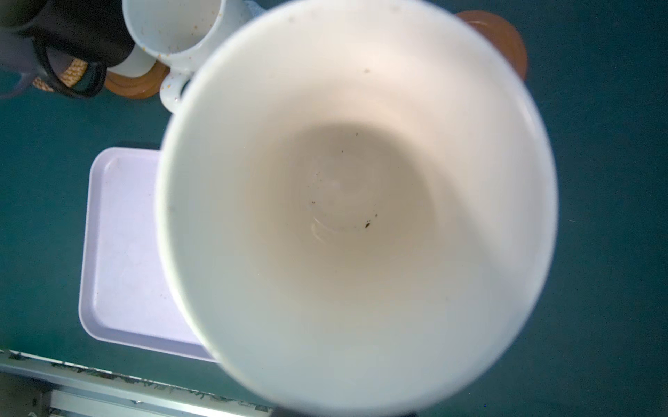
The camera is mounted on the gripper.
Input: which is deeper the surface at (160, 291) or the surface at (548, 335)
Output: surface at (160, 291)
Input: Range to the surface at (559, 165)? (in m) Round it. Number only.
Output: 0.24
Input: 0.11 m — is the surface at (216, 391) closer than that to the camera?
Output: No.
Input: Give me the range from the camera to the surface at (73, 300). (in m) Round it. Number only.
Output: 0.30
Input: Guess how far the surface at (118, 347) is from the lens. (in m) Round it. Number only.
Output: 0.30
Input: what is distance between the surface at (95, 311) and the surface at (216, 391)
(in m) Round it. Number only.
Output: 0.18
